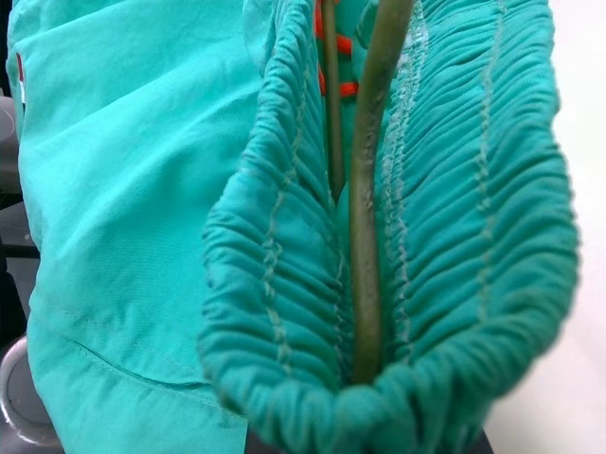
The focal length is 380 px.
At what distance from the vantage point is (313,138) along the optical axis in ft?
0.286

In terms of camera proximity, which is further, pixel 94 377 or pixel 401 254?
pixel 94 377

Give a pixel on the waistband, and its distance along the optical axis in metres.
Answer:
(284, 313), 0.073 metres

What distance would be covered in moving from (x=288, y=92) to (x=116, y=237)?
0.253ft

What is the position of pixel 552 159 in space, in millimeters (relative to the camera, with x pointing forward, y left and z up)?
(70, -48, 13)

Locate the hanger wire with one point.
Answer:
(365, 235)

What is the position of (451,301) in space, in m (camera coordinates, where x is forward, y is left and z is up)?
(0.070, -0.029, -0.014)

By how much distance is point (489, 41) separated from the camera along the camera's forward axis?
8.8 centimetres

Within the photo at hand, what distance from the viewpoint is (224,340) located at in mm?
66

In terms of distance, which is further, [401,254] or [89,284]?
[89,284]

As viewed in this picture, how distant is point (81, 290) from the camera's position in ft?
0.393

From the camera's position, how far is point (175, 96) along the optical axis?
14.1cm

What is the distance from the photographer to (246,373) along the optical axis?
2.47 inches

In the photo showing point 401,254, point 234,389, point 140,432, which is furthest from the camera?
point 140,432

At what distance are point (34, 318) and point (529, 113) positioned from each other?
0.160 m

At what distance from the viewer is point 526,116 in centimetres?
7.7

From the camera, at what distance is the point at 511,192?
0.240 feet

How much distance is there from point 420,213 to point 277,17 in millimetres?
66

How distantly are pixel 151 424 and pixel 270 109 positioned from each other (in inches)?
3.86
